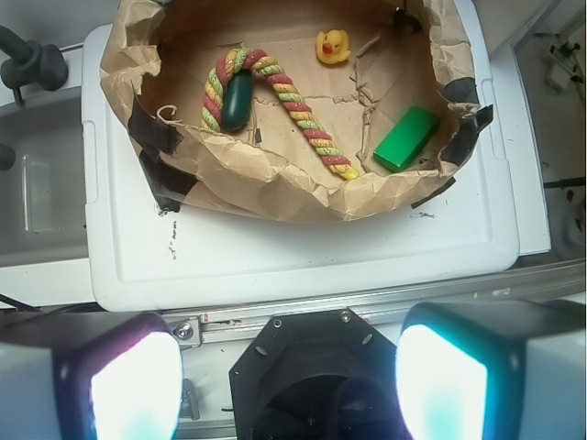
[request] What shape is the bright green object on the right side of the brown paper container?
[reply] It is a rectangular block.
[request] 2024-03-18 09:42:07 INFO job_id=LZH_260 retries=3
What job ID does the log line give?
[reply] LZH_260
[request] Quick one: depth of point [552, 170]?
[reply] roughly 11.2 inches
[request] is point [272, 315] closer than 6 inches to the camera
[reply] no
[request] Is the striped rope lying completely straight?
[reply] No, one end of it curves round like the handle of a cane.
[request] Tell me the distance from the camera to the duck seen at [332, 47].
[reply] roughly 10.5 inches
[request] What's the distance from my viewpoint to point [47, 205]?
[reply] roughly 12.0 inches
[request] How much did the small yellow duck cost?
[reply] I can't tell what the duck cost from a photo.
